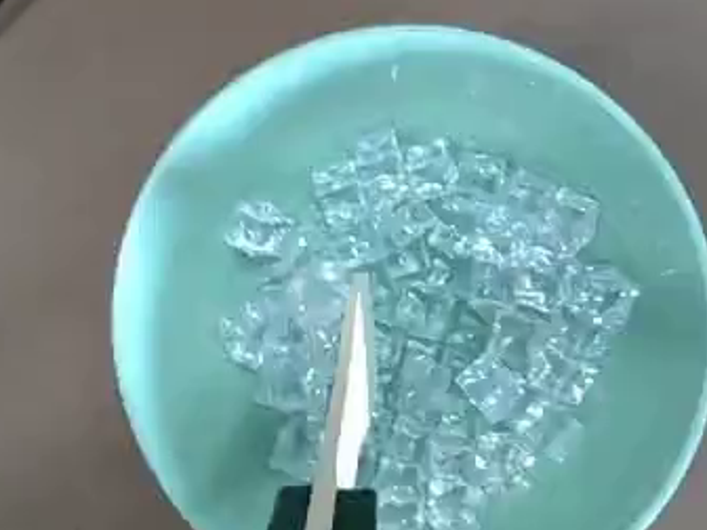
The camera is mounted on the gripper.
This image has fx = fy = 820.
Prompt: From the camera, how far is the mint bowl near (x=173, y=339)? Tell me briefly.
Response: It's 30.1 centimetres away.

Prompt: Give me the depth of the spoon near (x=346, y=379). Tell me briefly.
Response: 20.2 centimetres.

Prompt: What's the range from the camera to the spot at (x=5, y=80)? Tell me briefly.
Response: I'd say 37.6 centimetres.

Prompt: Which of the spot at (x=304, y=320) and the spot at (x=13, y=287) is at the front, depth-wise? Tell me briefly.
Response: The spot at (x=304, y=320) is in front.

